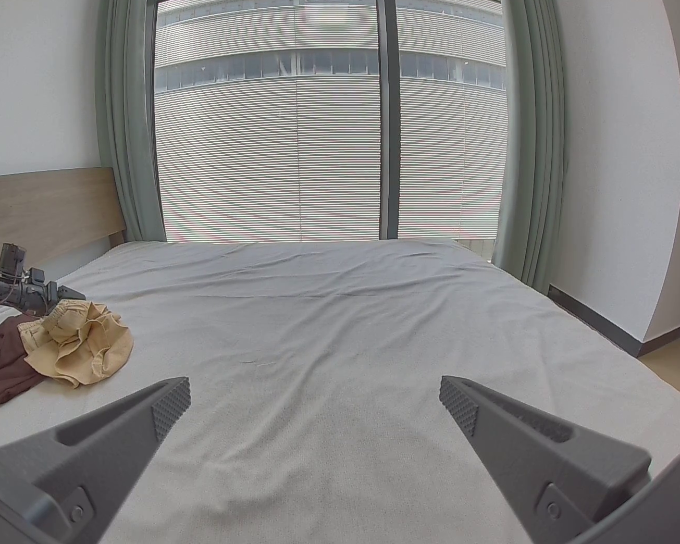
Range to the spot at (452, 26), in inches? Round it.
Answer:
Close to 46in.
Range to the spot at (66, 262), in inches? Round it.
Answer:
Close to 36in.
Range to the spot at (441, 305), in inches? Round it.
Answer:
Close to 31in.
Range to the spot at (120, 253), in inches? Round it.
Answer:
Close to 45in.
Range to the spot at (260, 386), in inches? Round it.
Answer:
Close to 19in.
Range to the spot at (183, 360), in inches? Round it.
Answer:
Close to 21in.
